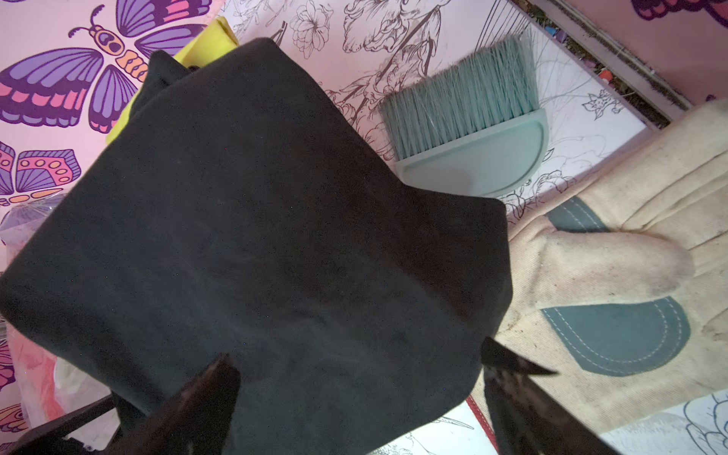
Q: If I want the jaws centered on the teal hand brush at <468, 118> vertically in the wrist view, how far up or down do I go?
A: 0.066 m up
Q: Tell me which way, left or right, the TCP should go for the teal hand brush at <468, 118>.
A: right
Q: What's the straight-line gap from fingertip to the pale work glove at <611, 256>?
A: about 0.178 m
